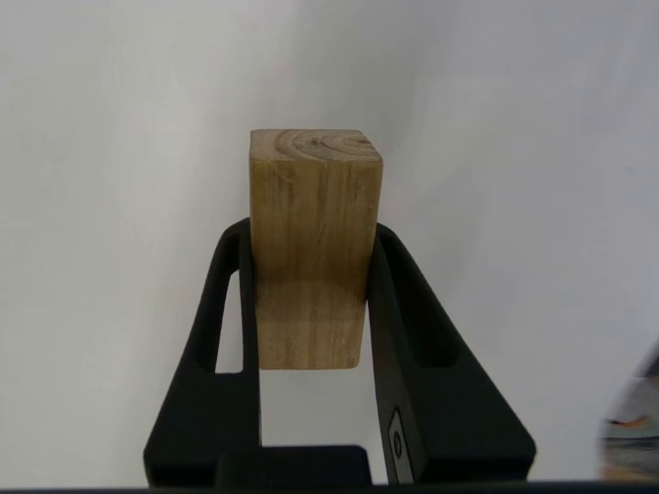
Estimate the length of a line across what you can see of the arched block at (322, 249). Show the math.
Physical span ≈ 2.8 cm
Endpoints: (251, 249), (372, 249)
Apparent span = 372 - 251 = 121 px
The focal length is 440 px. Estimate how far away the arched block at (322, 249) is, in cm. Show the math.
Depth = focal length · physical span / apparent span = 440 · 2.8 / 121 = 10.2 cm
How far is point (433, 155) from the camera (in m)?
0.185
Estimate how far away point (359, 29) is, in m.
0.168
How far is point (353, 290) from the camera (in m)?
0.110
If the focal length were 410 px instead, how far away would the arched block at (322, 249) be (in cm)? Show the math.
Depth = focal length · physical span / apparent span = 410 · 2.8 / 121 = 9.5 cm
